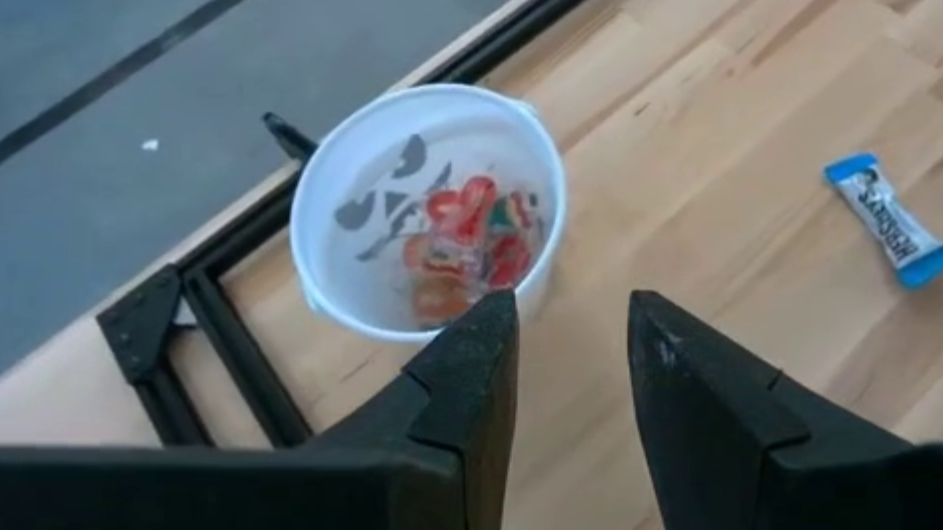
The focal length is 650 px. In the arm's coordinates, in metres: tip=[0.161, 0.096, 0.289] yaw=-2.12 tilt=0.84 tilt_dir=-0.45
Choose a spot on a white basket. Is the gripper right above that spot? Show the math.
White basket: pixel (438, 135)
Going straight down, the gripper lands at: (600, 487)
Offset right in the image ≈ -0.086 m
Offset up in the image ≈ 0.197 m
Image right, in the arm's axes = (cos(yaw), sin(yaw)) = (cos(-2.12), sin(-2.12)) = (-0.522, -0.853)
Image up, in the arm's axes = (-sin(yaw), cos(yaw)) = (0.853, -0.522)
Move = offset right × image right + offset up × image up = -0.086 × (-0.522, -0.853) + 0.197 × (0.853, -0.522) = (0.213, -0.029) m
Goal = tip + move = (0.161, 0.096) + (0.213, -0.029) = (0.374, 0.067) m
Length of the move = √(0.213² + (-0.029)²) = 0.215 m
Lined up (within 0.02 m)? 0.215 ≥ 0.02, so no
